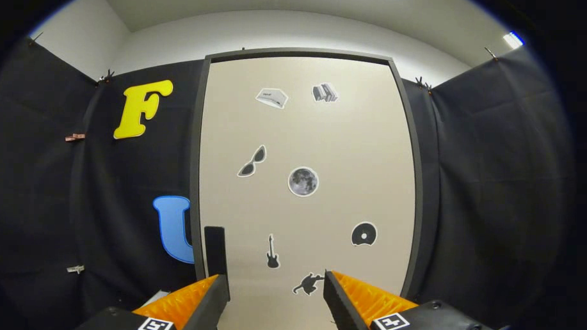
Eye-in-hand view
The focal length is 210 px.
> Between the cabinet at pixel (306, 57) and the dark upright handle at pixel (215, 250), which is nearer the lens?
The dark upright handle is closer to the camera.
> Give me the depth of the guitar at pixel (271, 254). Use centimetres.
Roughly 29 centimetres.
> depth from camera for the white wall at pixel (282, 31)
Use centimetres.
About 97 centimetres from the camera.
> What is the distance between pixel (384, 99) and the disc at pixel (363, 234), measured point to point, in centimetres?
26 centimetres
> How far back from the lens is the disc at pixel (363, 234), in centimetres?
29 centimetres.
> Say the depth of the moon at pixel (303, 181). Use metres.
That's 0.31 metres.
